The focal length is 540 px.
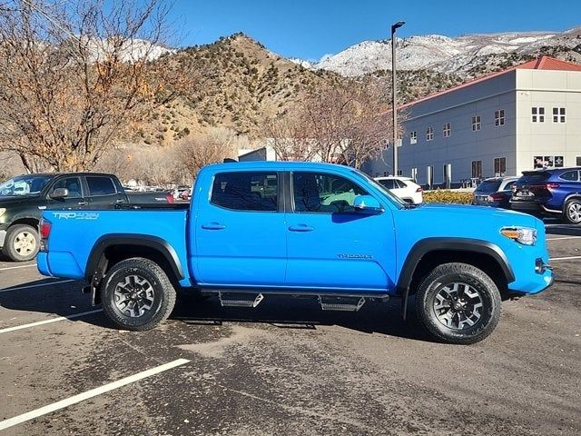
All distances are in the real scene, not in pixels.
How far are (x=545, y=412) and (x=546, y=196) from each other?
1411 cm

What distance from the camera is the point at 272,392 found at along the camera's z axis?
14.6ft

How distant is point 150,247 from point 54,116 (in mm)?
14081

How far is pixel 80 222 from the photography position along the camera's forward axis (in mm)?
6297

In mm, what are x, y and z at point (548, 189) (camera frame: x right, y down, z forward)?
(7959, -881, 16609)

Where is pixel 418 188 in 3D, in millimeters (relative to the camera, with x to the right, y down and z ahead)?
(5317, -1230, 22469)

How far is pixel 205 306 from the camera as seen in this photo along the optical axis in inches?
293

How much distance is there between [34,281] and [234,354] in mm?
5704

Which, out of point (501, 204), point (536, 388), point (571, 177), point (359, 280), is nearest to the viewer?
point (536, 388)

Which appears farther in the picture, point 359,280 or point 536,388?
point 359,280

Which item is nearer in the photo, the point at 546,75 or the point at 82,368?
the point at 82,368

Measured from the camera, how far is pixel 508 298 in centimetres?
586

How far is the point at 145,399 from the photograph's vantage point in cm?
433

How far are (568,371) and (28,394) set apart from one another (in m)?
4.70

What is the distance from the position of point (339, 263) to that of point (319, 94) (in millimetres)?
28503

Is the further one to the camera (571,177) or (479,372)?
(571,177)

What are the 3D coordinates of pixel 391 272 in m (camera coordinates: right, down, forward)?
(1.06, 0.57, 5.62)

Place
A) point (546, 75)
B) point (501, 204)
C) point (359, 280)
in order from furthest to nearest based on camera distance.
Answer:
point (546, 75)
point (501, 204)
point (359, 280)

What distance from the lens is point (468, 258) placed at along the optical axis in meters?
5.80

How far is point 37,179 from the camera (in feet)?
40.5

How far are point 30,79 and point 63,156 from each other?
273 centimetres

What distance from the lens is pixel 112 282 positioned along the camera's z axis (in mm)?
6223

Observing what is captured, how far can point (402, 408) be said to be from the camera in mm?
4129
